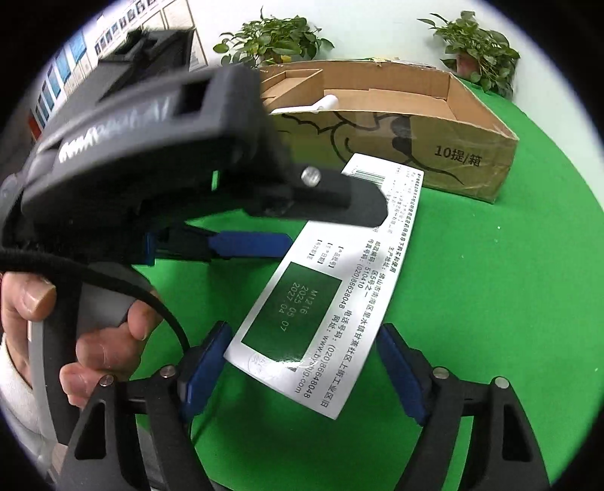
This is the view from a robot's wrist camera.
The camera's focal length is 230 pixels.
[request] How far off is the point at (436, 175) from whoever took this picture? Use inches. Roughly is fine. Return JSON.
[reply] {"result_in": 7}
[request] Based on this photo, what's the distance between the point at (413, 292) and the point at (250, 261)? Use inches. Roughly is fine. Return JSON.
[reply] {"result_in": 5}
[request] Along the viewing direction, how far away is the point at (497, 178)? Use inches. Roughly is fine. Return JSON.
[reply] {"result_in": 6}
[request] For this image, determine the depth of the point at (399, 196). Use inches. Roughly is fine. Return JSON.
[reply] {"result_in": 6}
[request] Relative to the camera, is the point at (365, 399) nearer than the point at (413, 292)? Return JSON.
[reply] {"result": true}
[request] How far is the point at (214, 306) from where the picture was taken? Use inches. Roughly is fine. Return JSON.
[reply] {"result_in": 7}
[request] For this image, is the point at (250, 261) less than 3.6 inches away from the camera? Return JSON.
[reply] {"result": false}
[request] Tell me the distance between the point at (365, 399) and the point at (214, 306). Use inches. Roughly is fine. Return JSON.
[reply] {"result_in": 5}
